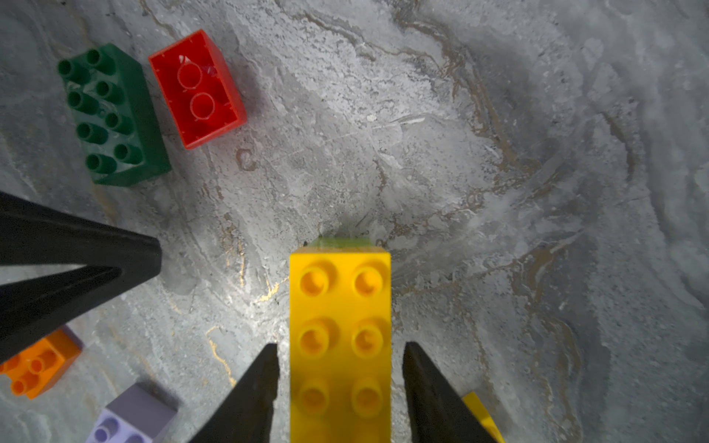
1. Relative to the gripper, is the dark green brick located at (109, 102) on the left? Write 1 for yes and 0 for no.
1
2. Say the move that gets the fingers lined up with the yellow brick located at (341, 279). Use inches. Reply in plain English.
The horizontal and vertical correction to target the yellow brick located at (341, 279) is 0.1 in left and 1.5 in up.
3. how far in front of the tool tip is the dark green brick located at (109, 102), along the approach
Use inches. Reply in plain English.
The axial distance from the jaws to the dark green brick located at (109, 102) is 3.1 in.
